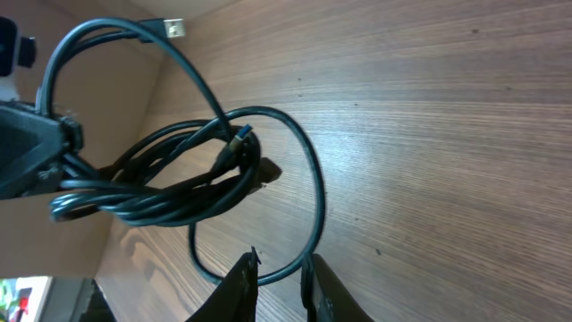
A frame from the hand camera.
<question>What is the true 3D distance from the spot at pixel (309, 182) to the spot at pixel (240, 13)?</question>
<answer>438 millimeters</answer>
<question>The spot at pixel (553, 137) further away than the spot at pixel (235, 29)?</question>
<answer>no</answer>
<question>Does the spot at pixel (309, 182) or the spot at pixel (460, 215) sit farther from the camera?</question>
<answer>the spot at pixel (309, 182)</answer>
<question>Can you measure the spot at pixel (483, 283) to the spot at pixel (553, 137)?</question>
<answer>133 millimeters</answer>
<question>I need to know which of the spot at pixel (483, 283) and the spot at pixel (29, 170) is farther from the camera.</question>
<answer>the spot at pixel (483, 283)</answer>
<question>Say the depth of the spot at pixel (240, 13).</question>
<answer>625 millimeters</answer>
<question>Using depth, how far is the spot at pixel (29, 170) from the spot at pixel (235, 29)?</question>
<answer>544 millimeters</answer>
